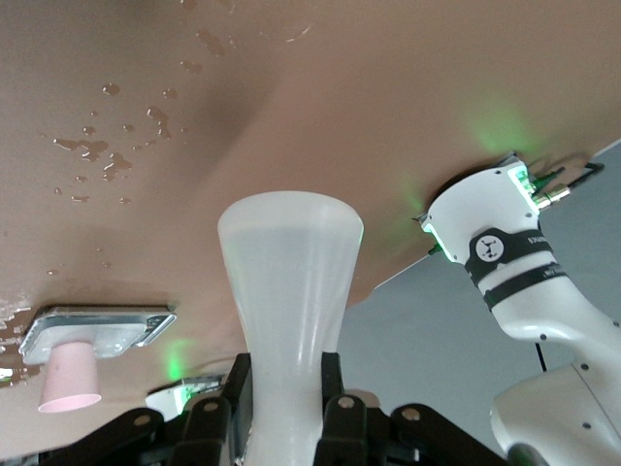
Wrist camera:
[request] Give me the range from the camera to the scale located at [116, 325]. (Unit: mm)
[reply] About 571 millimeters.
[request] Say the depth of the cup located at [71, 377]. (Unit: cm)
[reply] Looks like 52.9 centimeters.
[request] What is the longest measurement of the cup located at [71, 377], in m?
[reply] Looks like 0.096 meters.
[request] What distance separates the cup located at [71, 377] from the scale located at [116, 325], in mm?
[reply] Roughly 88 millimeters in a straight line.
